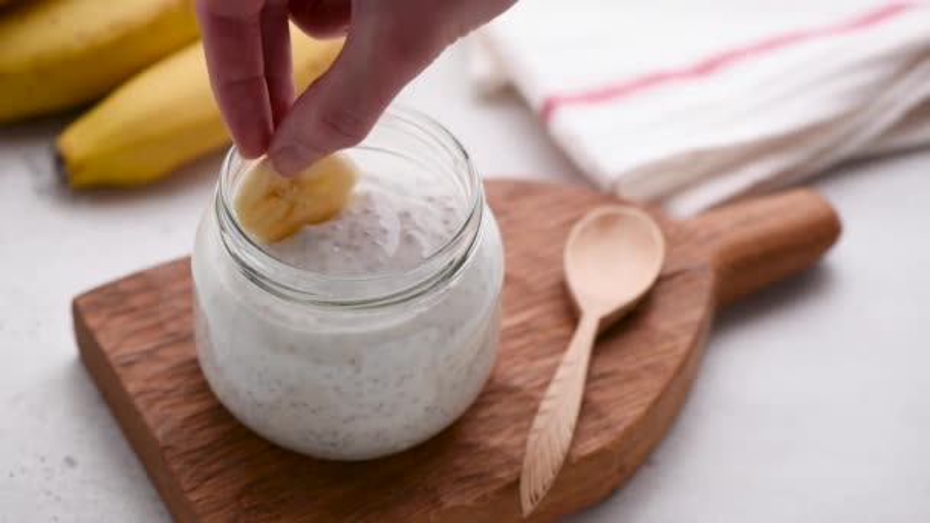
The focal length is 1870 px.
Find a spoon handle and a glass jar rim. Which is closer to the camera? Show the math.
Spoon handle: at (557, 418), depth ≈ 61.4 cm
Glass jar rim: at (358, 283), depth ≈ 54.5 cm
Comparison: 54.5 < 61.4
Answer: glass jar rim
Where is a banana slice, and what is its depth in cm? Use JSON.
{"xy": [292, 198], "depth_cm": 55.9}
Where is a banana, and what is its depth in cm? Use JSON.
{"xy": [164, 120], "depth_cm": 70.5}
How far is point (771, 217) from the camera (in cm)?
69.5
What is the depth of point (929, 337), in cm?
69.8
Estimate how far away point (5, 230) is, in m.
0.703
